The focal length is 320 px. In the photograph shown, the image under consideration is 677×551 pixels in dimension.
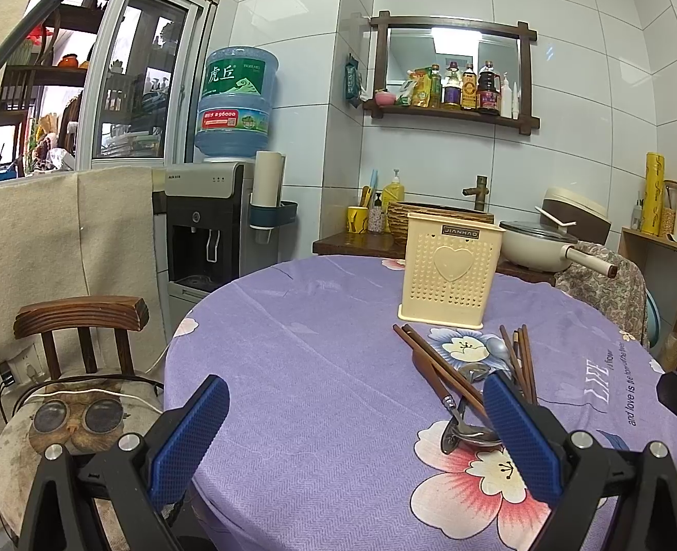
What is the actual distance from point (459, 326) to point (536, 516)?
32.9 centimetres

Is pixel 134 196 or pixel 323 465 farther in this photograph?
pixel 134 196

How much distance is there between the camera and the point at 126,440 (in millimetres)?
64

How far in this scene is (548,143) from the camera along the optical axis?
107.3 centimetres

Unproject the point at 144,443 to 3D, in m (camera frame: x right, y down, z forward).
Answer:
(-0.053, 0.044, 0.065)

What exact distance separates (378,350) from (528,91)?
1343 mm

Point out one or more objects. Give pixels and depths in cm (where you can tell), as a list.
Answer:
- purple floral tablecloth (317, 391): 29.1 cm
- cat cushion (80, 411)
- cream perforated utensil holder (451, 274): 43.2 cm
- water dispenser (214, 225)

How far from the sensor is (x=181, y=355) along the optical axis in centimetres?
32.5

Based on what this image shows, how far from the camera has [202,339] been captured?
0.364 m

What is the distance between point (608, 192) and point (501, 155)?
0.559 metres

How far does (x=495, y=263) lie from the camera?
413 millimetres

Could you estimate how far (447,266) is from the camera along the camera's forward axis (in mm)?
430

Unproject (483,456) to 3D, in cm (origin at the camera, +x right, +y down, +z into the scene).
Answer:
(11.4, 14.4, 20.2)

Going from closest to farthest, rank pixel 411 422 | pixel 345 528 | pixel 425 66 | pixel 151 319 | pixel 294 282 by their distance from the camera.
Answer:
pixel 345 528
pixel 411 422
pixel 294 282
pixel 151 319
pixel 425 66

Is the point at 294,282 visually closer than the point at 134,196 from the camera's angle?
Yes

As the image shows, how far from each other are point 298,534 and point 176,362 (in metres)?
0.237

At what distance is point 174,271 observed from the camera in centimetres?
102.9

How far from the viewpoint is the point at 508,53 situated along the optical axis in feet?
3.358
